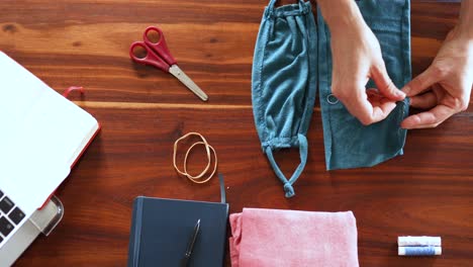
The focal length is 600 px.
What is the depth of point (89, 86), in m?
0.86
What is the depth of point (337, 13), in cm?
77.9
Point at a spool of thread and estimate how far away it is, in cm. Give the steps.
Pixel: (419, 251)
Endpoints: (397, 251), (441, 251)
Span in pixels = 441 − 397 = 44 px
True span ≈ 5.9 cm
Distance from the camera = focal length × true span / span in pixels = 600 × 5.9 / 44 = 80.5 cm
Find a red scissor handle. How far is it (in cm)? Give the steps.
Pixel: (149, 57)
Endpoints: (129, 47), (168, 69)
Span in pixels = √((168 − 129)² + (69 − 47)²) = 45 px
True span ≈ 6.4 cm
Distance from the camera = focal length × true span / span in pixels = 600 × 6.4 / 45 = 85.3 cm
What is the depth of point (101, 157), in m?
0.84
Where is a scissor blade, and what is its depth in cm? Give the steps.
Pixel: (187, 82)
Endpoints: (171, 66), (206, 99)
Span in pixels = √((206 − 171)² + (99 − 66)²) = 48 px
True span ≈ 6.9 cm
Distance from the camera = focal length × true span / span in pixels = 600 × 6.9 / 48 = 86.2 cm
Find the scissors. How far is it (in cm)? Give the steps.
Pixel: (163, 60)
Endpoints: (135, 41), (206, 99)
Span in pixels = √((206 − 135)² + (99 − 41)²) = 92 px
True span ≈ 13.1 cm
Distance from the camera = focal length × true span / span in pixels = 600 × 13.1 / 92 = 85.4 cm
